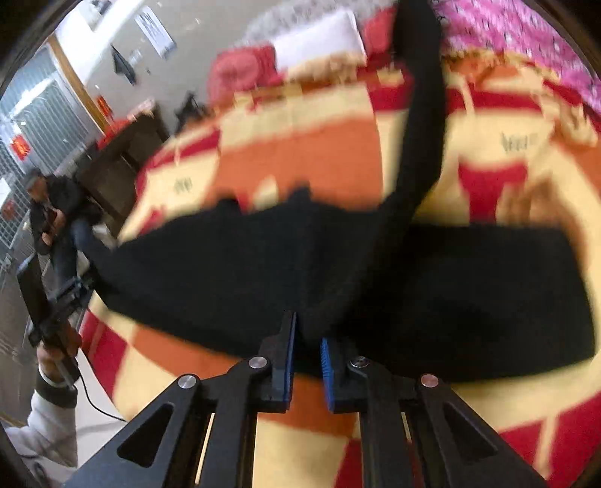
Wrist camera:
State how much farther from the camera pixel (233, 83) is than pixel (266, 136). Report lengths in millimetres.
Seen from the camera, pixel (233, 83) lies further off than pixel (266, 136) by about 414 millimetres.
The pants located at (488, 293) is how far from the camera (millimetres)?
The pants located at (488, 293) has a depth from the camera of 104 millimetres.
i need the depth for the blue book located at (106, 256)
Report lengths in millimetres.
I can't tell, because I don't see any blue book.
